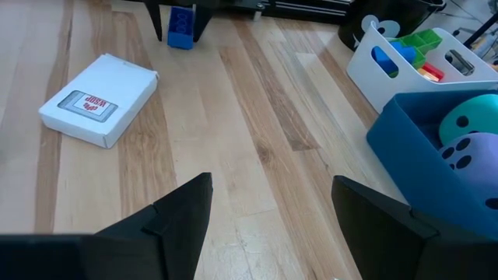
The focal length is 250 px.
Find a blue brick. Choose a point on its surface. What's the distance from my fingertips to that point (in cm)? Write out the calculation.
Where the fingertips would meet: at (273, 184), depth ~ 10.9 cm
Blue brick: at (180, 28), depth ~ 33.0 cm
Forward = object depth - fingertip depth = 33.0 - 10.9 = 22.1 cm
Right of the fingertips ~ -9.9 cm
Down from the fingertips ~ -16.7 cm
Total distance = sqrt(forward**2 + right**2 + down**2) = sqrt(22.1**2 + (-9.9)**2 + (-16.7)**2) = 29.4 cm
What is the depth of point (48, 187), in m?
0.196
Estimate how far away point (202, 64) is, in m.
0.335
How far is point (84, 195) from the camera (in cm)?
19.9
